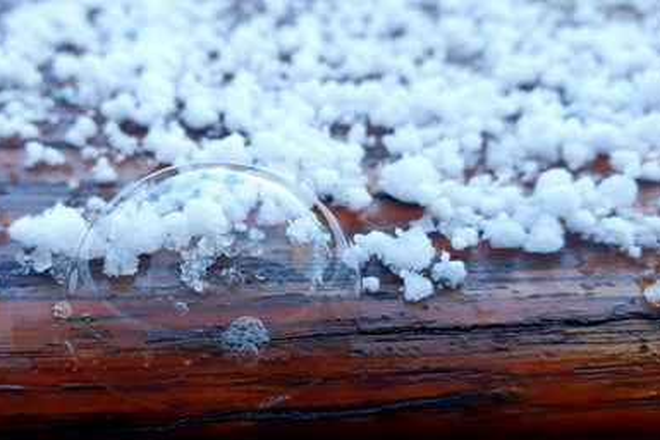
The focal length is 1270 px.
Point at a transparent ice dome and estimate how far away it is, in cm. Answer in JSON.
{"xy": [212, 270], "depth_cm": 14.0}
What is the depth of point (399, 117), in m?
0.173
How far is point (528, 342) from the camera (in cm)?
13.5
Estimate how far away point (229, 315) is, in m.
0.137
